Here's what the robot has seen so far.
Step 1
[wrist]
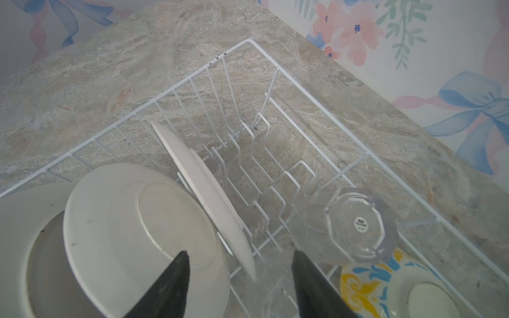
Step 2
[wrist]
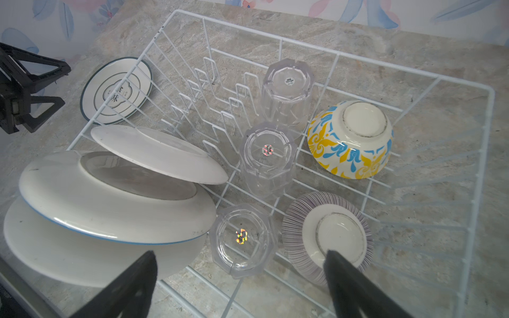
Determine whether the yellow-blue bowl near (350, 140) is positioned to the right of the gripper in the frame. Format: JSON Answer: {"value": true}
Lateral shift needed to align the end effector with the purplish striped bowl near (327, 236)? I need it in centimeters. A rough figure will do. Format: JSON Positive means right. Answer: {"right_cm": 10}
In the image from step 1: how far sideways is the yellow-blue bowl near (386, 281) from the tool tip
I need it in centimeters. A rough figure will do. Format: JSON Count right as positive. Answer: {"right_cm": 16}
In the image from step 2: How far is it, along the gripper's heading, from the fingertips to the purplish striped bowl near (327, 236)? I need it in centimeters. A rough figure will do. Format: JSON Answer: {"value_cm": 8}
